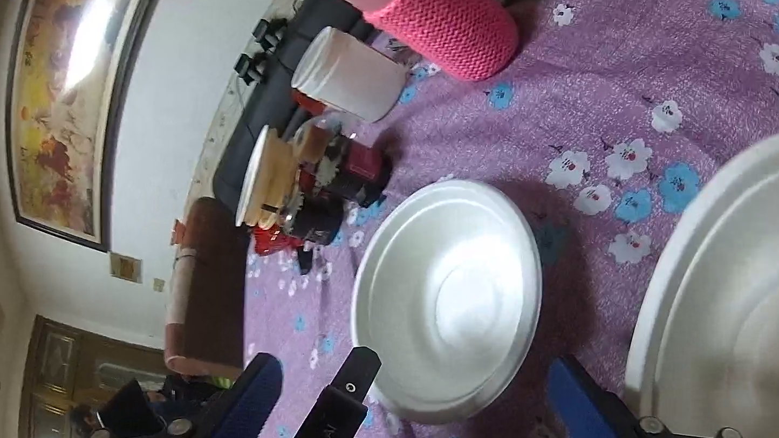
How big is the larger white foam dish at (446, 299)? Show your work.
True span ≈ 12.6 cm
Opposite edges: (420, 422), (472, 181)
Span in pixels = √((472 − 420)² + (422 − 181)²) = 247 px
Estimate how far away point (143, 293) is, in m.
2.054
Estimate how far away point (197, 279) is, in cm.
132.4
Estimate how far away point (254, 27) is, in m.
1.075
